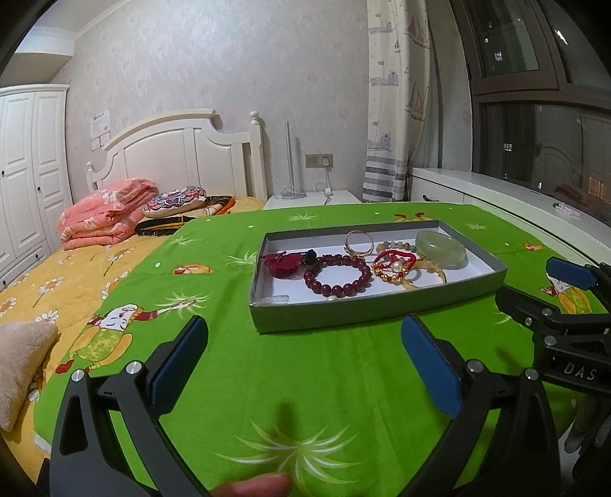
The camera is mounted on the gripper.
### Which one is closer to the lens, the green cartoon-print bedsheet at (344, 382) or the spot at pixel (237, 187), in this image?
The green cartoon-print bedsheet at (344, 382)

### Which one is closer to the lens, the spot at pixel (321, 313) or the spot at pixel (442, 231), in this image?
The spot at pixel (321, 313)

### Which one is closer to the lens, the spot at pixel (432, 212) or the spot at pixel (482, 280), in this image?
The spot at pixel (482, 280)

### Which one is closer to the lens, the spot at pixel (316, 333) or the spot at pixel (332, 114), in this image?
The spot at pixel (316, 333)

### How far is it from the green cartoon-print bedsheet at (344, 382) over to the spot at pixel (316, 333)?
5.8 cm

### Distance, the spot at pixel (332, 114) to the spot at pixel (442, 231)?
126.0 cm

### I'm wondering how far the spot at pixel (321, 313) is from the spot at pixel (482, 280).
17.7 cm

